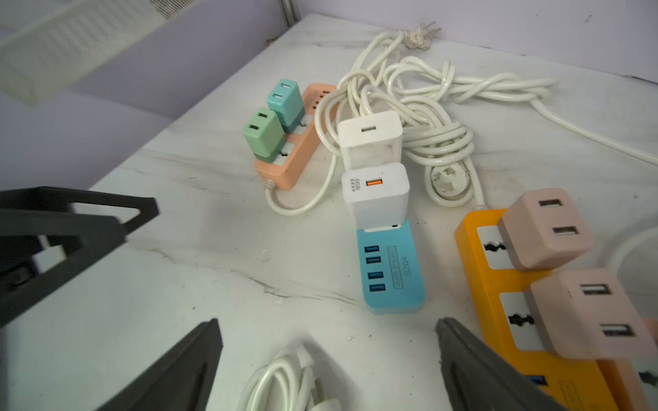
> What's the remaining forward stroke to the blue strip @ (x=394, y=270), in cm?
Approximately 8.5cm.
> What lateral offset do the fingertips have to make up to be aligned with the blue strip @ (x=394, y=270), in cm?
Right by 5.6cm.
> From the tips of the fingers, how far is it to the orange strip @ (x=487, y=270), in cm?
Approximately 14.8cm.
